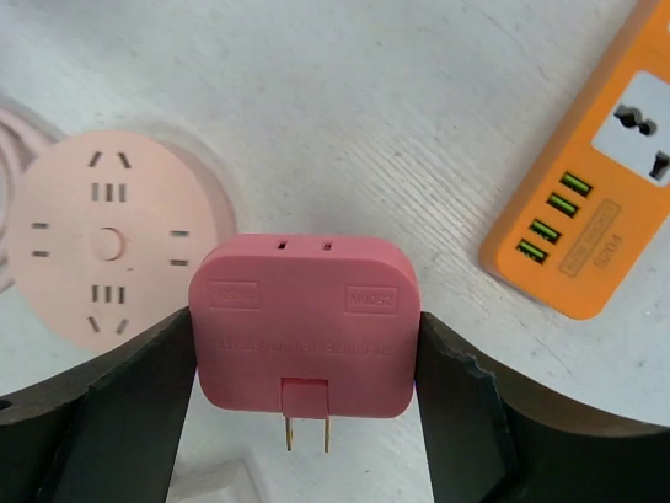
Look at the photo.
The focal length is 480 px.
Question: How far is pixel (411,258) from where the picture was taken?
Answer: 23.0 centimeters

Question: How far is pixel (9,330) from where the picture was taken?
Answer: 24.9 centimeters

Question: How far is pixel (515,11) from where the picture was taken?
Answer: 22.0 centimeters

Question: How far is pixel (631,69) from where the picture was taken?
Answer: 18.9 centimeters

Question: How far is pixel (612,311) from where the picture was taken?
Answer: 22.4 centimeters

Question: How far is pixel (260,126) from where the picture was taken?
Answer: 23.2 centimeters

